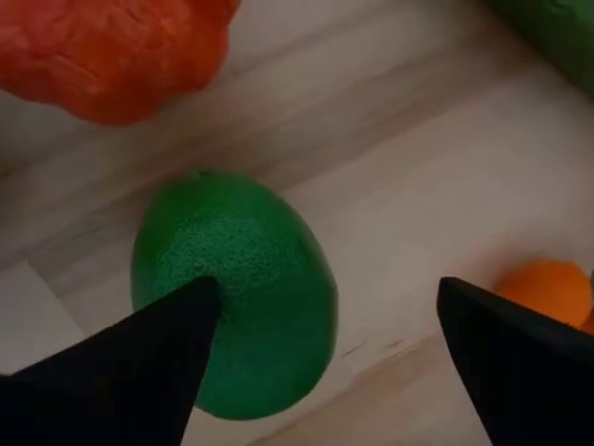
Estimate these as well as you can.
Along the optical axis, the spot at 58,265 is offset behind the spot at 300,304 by 31 millimetres.
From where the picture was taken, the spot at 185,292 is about 91 millimetres away.
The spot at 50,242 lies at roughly 143 millimetres from the camera.
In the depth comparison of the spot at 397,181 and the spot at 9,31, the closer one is the spot at 9,31.
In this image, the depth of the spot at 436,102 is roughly 169 millimetres.
